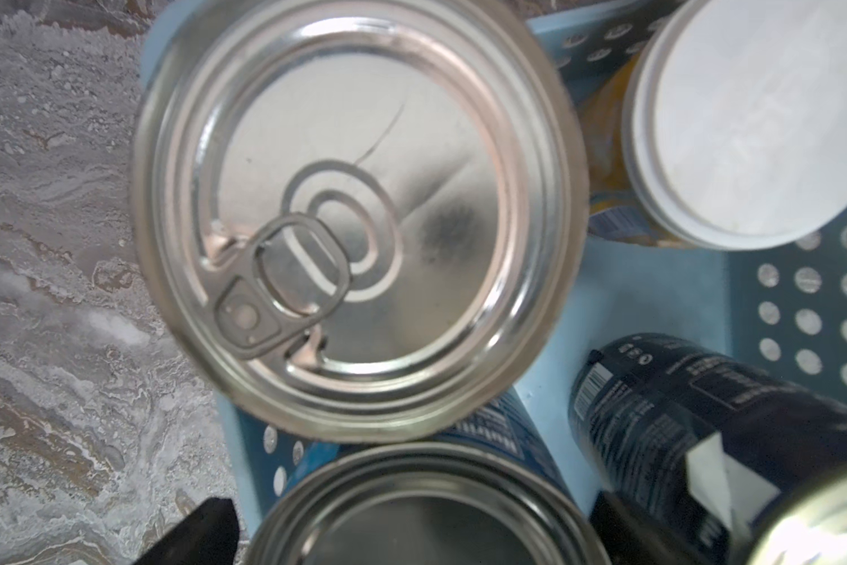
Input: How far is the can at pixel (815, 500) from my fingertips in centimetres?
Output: It measures 8.6 centimeters.
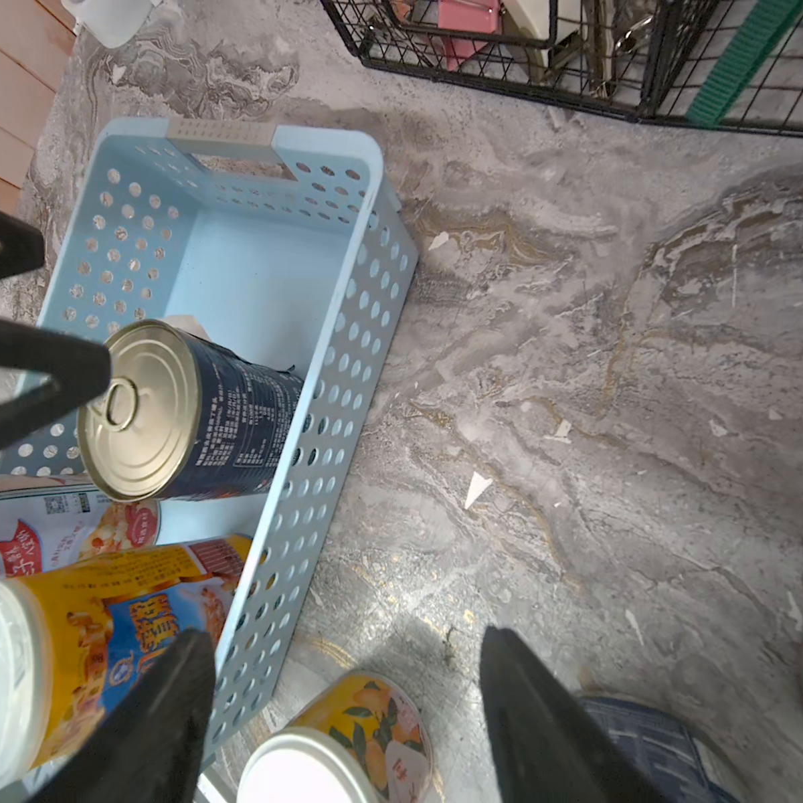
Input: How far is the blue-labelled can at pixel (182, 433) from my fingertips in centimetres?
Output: It measures 11.6 centimeters.
